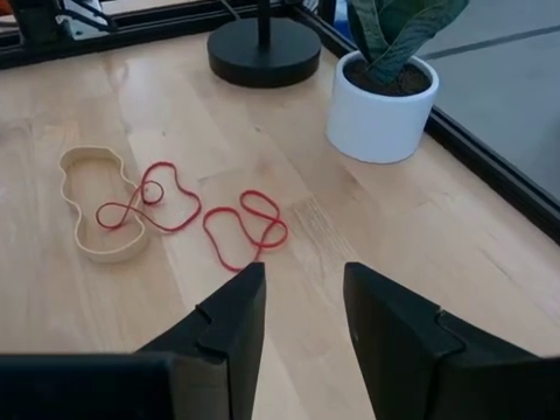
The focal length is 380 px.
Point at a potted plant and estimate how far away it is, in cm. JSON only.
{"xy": [385, 85], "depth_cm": 35.4}
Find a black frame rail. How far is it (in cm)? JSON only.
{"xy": [156, 23], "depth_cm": 55.0}
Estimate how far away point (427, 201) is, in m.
0.35
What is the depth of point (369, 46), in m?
0.33
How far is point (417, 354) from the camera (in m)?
0.06
